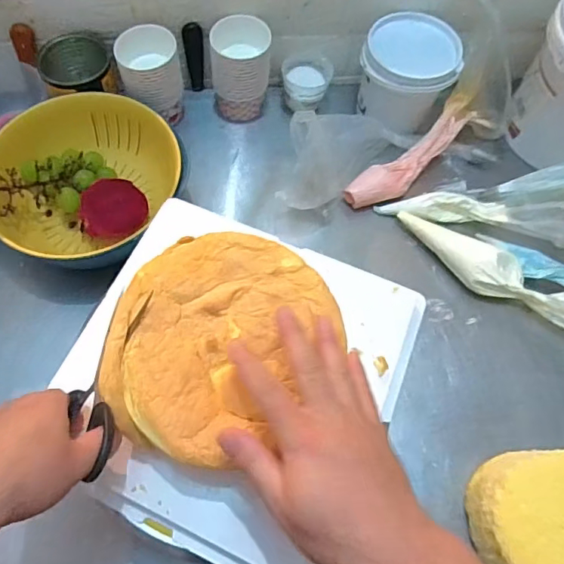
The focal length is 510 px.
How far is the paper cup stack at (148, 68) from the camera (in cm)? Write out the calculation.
Edges: (152, 23), (170, 123)
Real size ≈ 14.3 cm
Size in the image = √((170 - 152)² + (123 - 23)²) = 102 px
Depth = focal length · real size / size in the image = 510 · 14.3 / 102 = 71.5 cm
